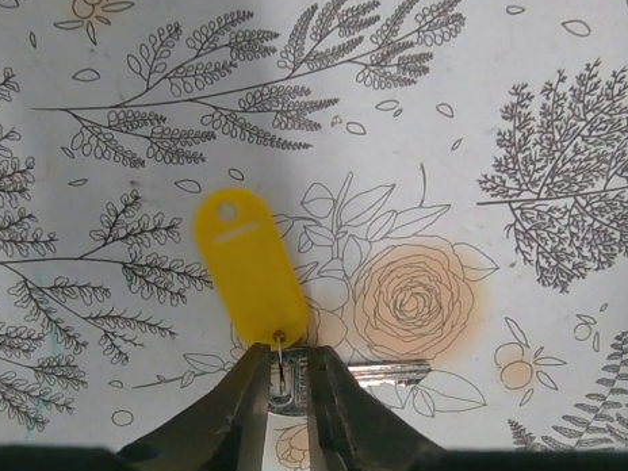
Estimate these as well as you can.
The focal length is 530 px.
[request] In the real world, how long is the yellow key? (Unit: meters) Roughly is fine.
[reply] around 0.05 metres
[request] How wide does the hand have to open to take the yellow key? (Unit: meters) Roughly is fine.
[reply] around 0.02 metres
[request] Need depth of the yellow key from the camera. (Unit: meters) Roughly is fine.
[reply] around 0.15 metres
